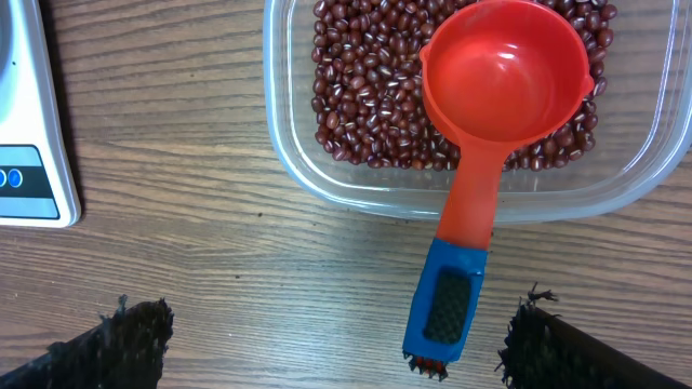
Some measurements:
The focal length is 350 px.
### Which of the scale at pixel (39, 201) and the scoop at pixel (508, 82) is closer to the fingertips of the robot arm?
The scoop

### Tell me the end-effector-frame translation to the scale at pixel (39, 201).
Left 22.0 cm / down 3.8 cm / forward 15.1 cm

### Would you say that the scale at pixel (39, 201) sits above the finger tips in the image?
Yes

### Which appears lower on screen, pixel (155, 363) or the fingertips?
Pixel (155, 363)

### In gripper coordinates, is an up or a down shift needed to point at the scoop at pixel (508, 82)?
Up

